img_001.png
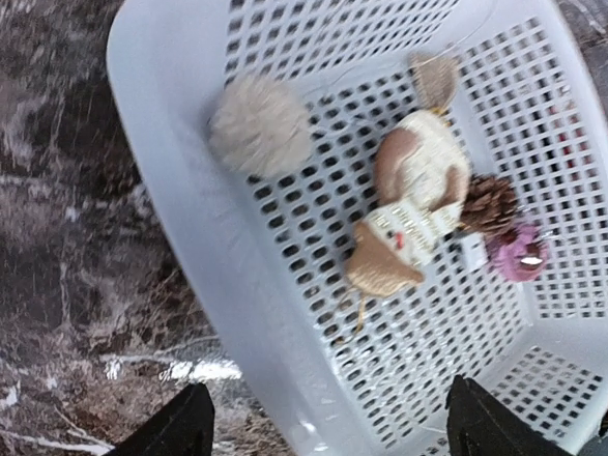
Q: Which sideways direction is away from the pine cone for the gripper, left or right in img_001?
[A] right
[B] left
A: B
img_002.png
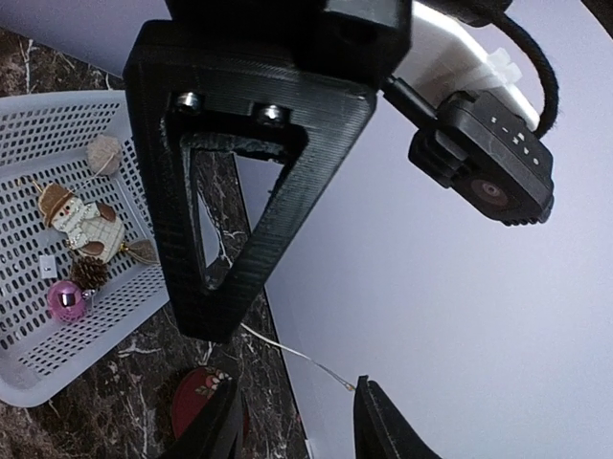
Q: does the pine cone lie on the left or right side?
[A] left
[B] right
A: A
